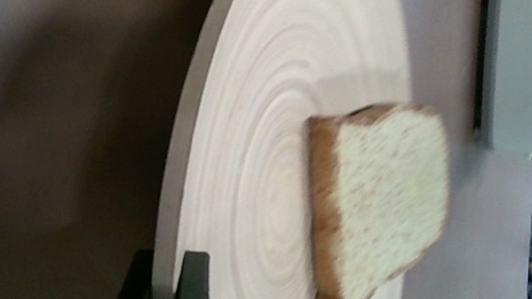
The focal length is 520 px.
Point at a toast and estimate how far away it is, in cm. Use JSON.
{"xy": [379, 200], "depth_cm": 29.7}
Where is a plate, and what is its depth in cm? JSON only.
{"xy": [292, 86], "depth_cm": 24.1}
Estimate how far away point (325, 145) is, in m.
0.26
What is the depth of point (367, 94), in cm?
30.6
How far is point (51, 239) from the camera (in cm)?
18.4
